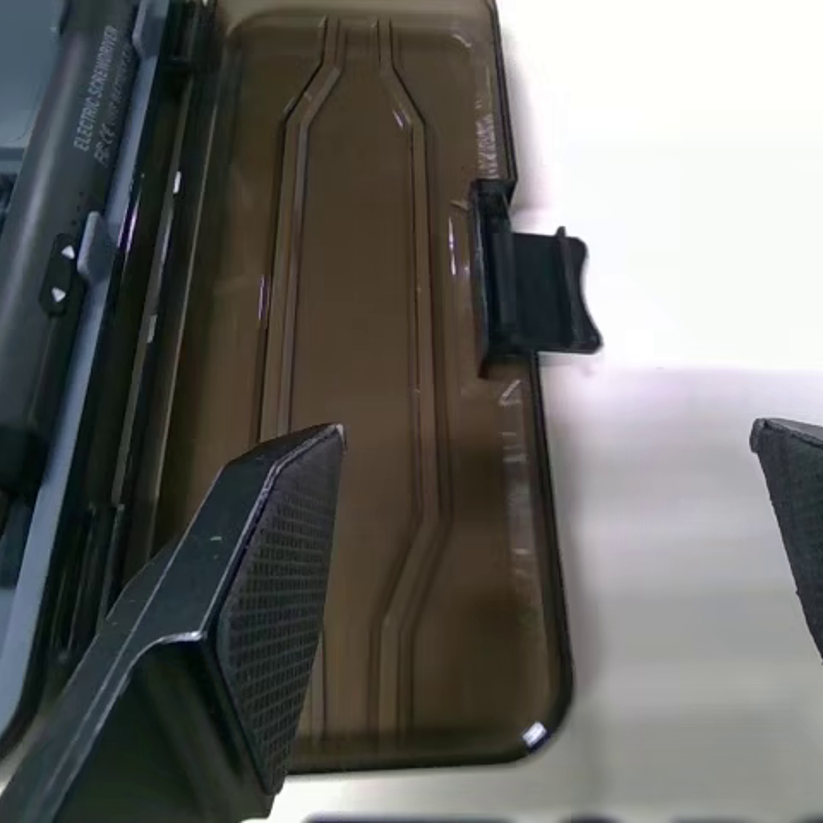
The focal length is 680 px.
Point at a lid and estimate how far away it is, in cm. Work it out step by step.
Position in the image: (352, 282)
Edge pixels: (159, 367), (540, 397)
Apparent size = sqrt((540 - 159)^2 + (397 - 367)^2) = 382 px
Actual size ≈ 8.5 cm
Distance from the camera = focal length * actual size / apparent size = 680 * 8.5 / 382 = 15.1 cm
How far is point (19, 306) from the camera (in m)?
0.133
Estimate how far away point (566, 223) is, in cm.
18.2
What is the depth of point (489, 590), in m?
0.134
